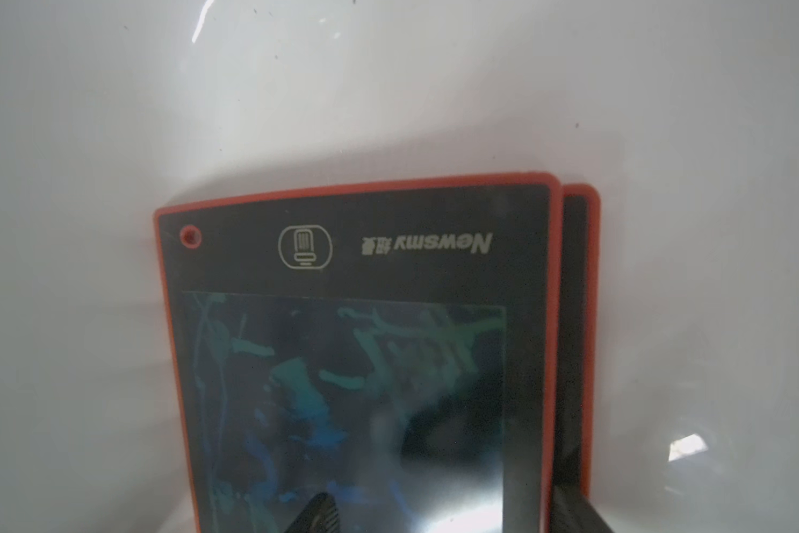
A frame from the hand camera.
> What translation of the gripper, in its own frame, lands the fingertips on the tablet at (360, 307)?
Left: 0.5 in, up: 1.6 in and forward: 1.1 in.
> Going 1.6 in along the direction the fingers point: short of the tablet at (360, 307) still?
No.
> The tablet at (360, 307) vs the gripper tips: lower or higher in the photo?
Higher.
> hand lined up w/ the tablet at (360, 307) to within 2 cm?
No.
